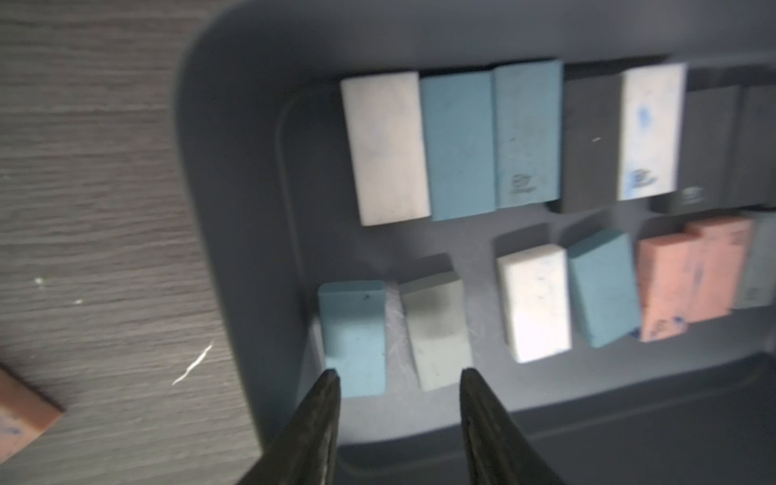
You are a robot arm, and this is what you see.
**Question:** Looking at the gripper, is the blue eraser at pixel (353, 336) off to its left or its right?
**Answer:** left

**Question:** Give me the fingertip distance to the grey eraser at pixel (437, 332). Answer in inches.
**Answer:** 1.1 in

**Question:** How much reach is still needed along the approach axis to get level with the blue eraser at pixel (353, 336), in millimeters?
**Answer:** 15 mm

